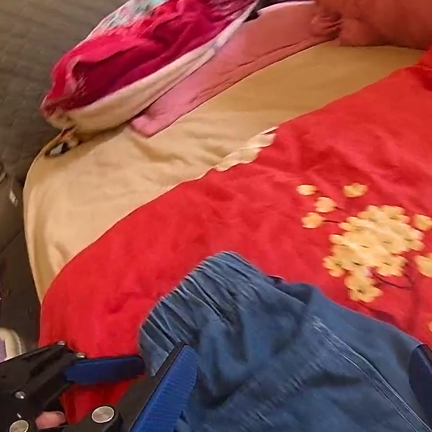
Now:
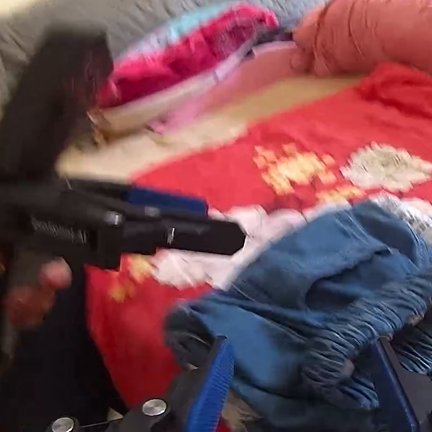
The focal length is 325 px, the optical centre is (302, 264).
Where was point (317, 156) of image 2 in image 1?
[405, 213]
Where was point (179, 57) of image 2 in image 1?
[164, 24]
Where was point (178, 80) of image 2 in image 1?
[164, 55]
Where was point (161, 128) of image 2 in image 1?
[146, 125]
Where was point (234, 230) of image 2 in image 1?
moved
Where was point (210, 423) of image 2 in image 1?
on the gripper
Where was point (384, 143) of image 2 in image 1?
out of view
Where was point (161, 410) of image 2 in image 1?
on the gripper
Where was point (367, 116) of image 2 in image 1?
out of view
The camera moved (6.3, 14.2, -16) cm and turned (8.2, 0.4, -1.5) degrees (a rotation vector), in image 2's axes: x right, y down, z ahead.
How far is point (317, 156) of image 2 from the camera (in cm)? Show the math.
Same point in image 1: (405, 213)
Lens distortion: too large to triangulate
Depth by eye: about 42.6 cm
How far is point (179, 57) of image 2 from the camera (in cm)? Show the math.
Same point in image 1: (164, 24)
Lens distortion: too large to triangulate
Depth by eye: about 67.3 cm
